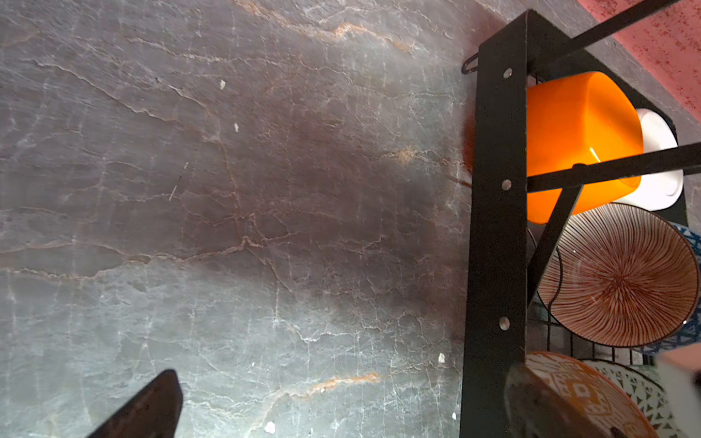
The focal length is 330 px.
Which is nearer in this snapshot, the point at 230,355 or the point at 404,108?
the point at 230,355

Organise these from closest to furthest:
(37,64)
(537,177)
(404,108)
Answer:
(37,64) → (537,177) → (404,108)

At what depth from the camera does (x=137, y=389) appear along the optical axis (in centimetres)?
17.8

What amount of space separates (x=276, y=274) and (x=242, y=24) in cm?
16.8

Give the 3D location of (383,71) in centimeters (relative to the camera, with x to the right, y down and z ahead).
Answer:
(2.9, -12.2, 28.3)

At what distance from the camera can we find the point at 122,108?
0.614 feet

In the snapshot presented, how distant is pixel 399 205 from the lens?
275 mm

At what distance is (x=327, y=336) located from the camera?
0.232 m

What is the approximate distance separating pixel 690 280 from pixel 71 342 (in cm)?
40.5

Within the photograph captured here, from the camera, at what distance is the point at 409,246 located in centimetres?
27.4

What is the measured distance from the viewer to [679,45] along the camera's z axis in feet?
1.729

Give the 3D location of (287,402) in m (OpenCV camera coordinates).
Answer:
(-0.040, 0.109, 0.215)

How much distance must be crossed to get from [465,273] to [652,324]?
146 millimetres

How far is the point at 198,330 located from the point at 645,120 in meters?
0.447

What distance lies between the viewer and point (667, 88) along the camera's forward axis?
0.610m

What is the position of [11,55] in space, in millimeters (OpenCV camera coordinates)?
(-181, -82, 165)

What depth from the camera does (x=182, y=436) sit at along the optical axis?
18.6 centimetres

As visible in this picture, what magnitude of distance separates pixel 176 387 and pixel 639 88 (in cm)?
71.2

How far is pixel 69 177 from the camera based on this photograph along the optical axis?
0.173m

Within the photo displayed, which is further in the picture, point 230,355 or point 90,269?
point 230,355

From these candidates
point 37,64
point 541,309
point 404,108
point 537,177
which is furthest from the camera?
point 541,309

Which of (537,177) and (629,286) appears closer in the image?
(537,177)

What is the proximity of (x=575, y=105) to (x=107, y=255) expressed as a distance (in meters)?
0.323
